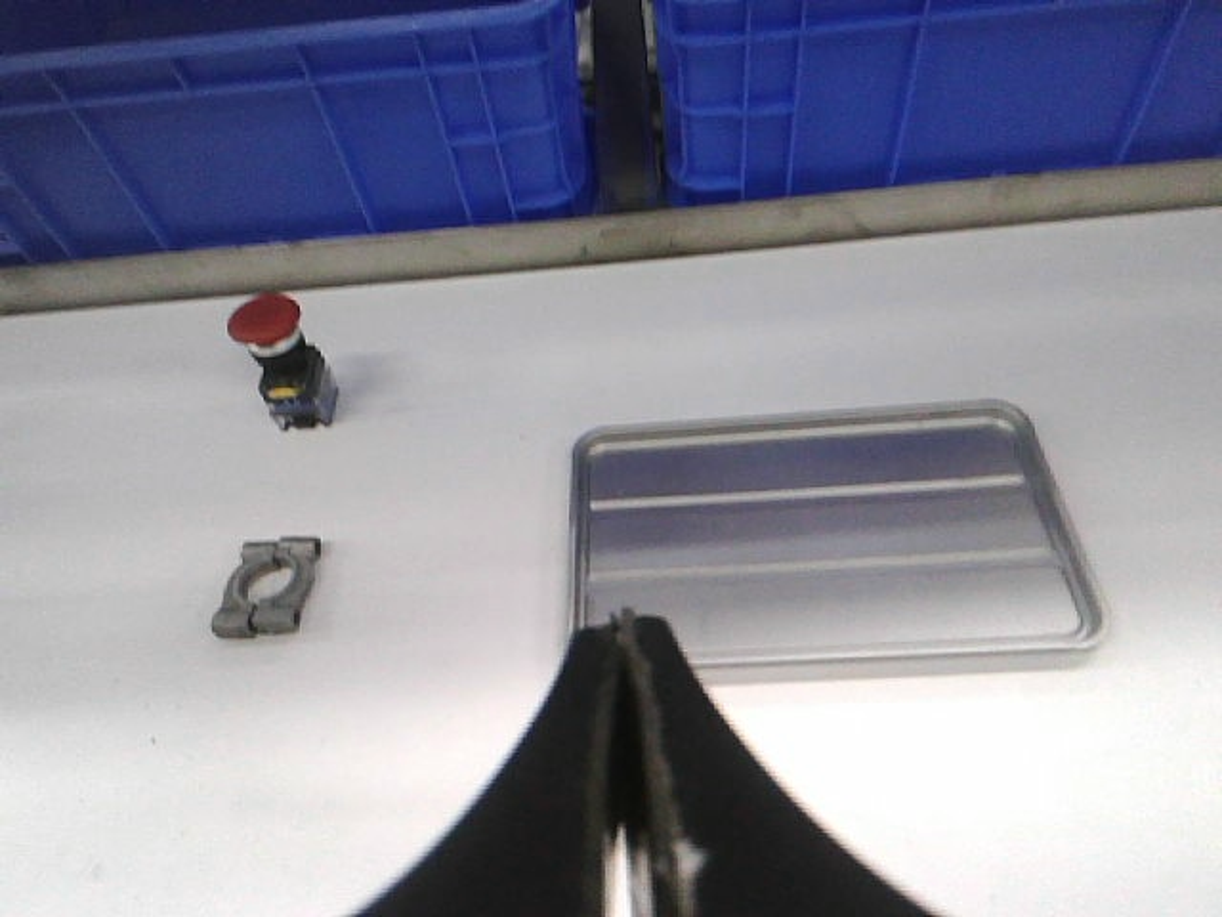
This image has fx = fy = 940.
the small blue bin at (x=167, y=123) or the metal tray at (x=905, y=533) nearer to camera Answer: The metal tray.
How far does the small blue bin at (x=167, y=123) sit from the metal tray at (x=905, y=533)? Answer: They're about 46.2 cm apart.
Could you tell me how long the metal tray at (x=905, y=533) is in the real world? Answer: 23.1 cm end to end.
